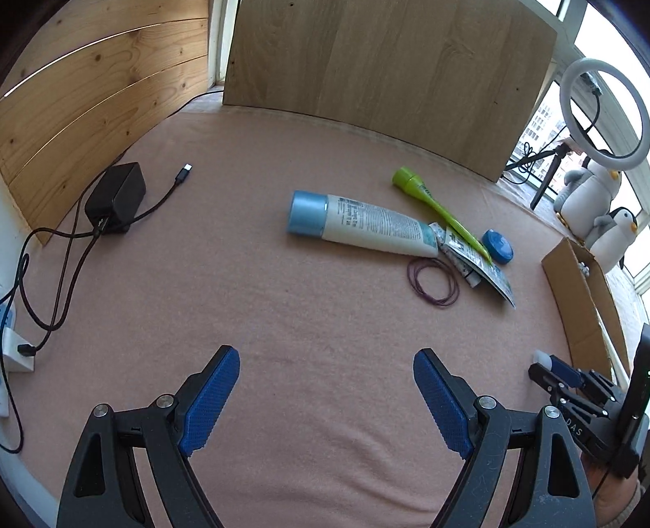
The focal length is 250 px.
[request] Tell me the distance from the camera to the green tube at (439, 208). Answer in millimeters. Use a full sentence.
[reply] The scene depth at the green tube at (439, 208) is 256mm.
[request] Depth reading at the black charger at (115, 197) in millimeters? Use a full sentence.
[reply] The black charger at (115, 197) appears at a camera distance of 154mm.
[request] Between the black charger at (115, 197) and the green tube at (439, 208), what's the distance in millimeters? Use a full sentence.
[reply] The segment joining the black charger at (115, 197) and the green tube at (439, 208) has a length of 318mm.
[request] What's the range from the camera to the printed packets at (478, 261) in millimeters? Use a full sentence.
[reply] From the viewpoint of this photo, the printed packets at (478, 261) are 222mm away.
